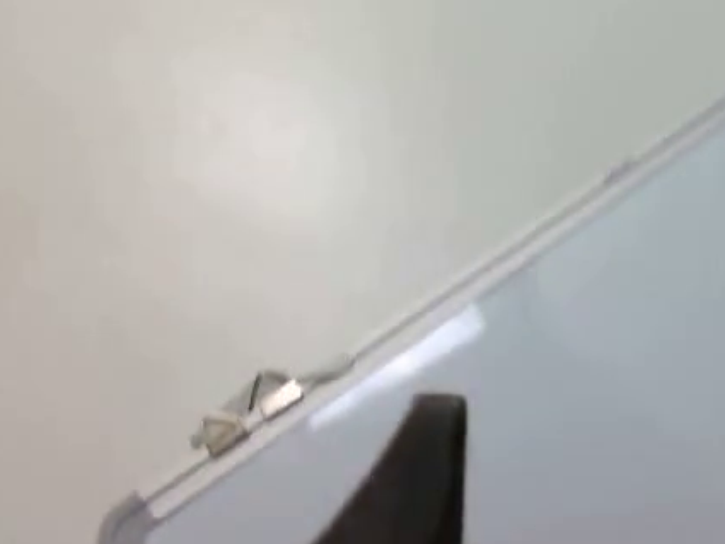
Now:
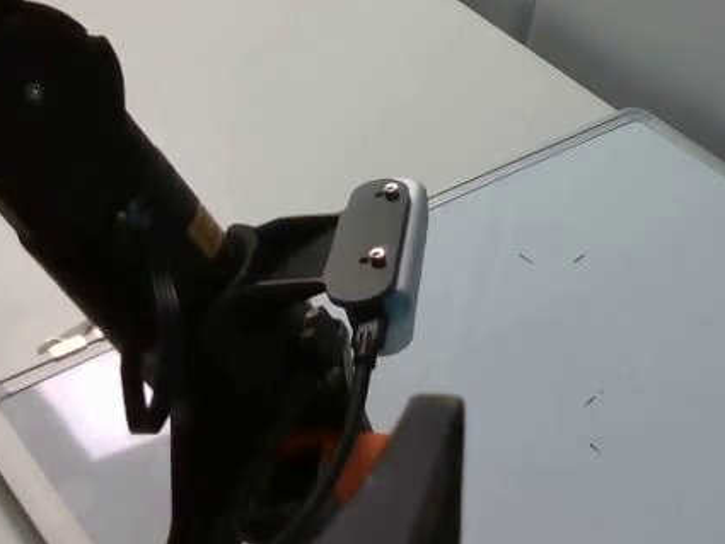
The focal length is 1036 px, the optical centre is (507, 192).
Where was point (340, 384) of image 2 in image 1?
out of view
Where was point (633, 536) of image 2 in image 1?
out of view
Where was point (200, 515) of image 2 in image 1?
out of view
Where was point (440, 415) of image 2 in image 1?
on the gripper
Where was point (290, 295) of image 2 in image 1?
moved
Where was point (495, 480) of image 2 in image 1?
out of view
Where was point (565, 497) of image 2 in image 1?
out of view
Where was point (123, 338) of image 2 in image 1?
moved
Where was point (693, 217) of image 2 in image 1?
out of view
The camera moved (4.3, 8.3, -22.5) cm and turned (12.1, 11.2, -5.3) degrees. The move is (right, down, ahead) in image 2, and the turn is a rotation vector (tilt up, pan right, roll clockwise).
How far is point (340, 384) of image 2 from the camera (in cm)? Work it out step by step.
Same point in image 1: out of view, so can't triangulate
Depth by eye: about 41.8 cm
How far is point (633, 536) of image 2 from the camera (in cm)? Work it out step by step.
Same point in image 1: out of view, so can't triangulate
Depth by eye: about 58.1 cm
